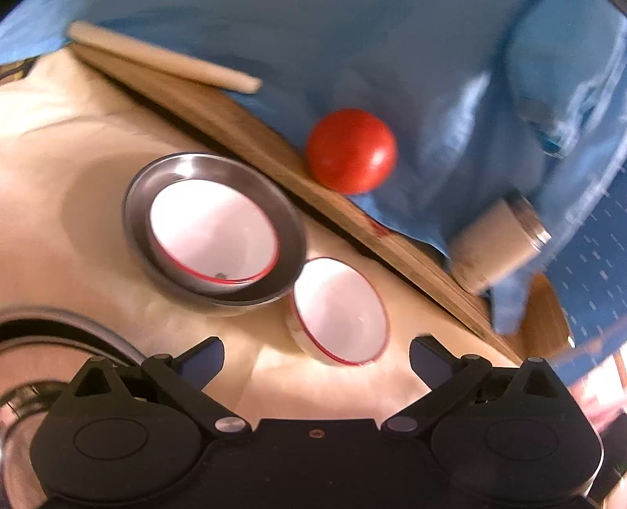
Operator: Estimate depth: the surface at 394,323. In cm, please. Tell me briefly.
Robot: Somewhere near 28.4cm.
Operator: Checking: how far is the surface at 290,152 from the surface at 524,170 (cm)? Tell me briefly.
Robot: Roughly 23.4cm in a straight line.
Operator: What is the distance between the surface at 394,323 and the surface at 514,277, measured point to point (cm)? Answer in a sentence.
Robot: That's roughly 17.1cm.
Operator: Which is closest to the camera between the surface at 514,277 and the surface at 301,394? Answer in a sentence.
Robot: The surface at 301,394 is in front.
